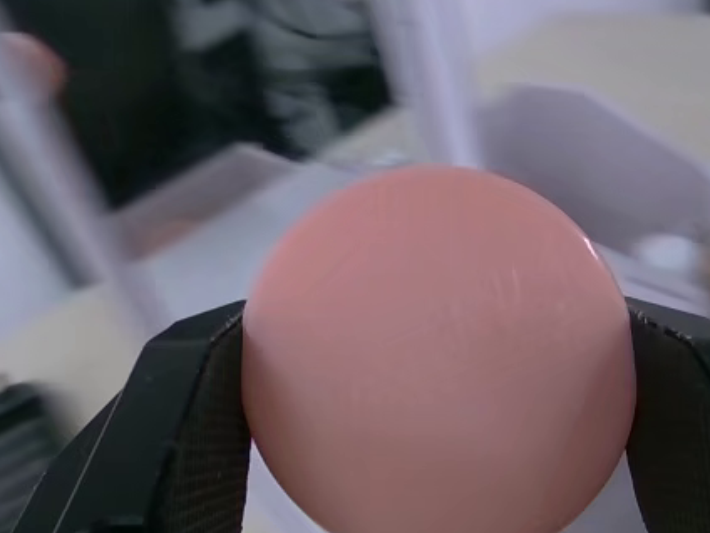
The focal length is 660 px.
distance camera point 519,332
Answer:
0.082 meters
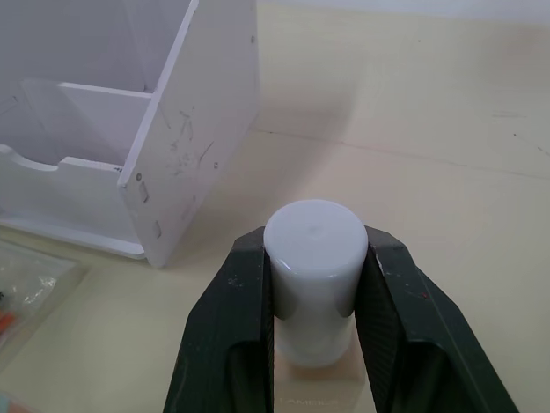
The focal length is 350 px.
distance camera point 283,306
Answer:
0.084 meters
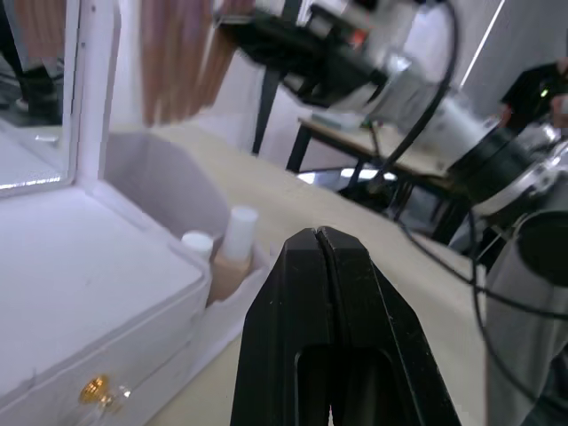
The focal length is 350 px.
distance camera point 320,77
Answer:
0.263 meters
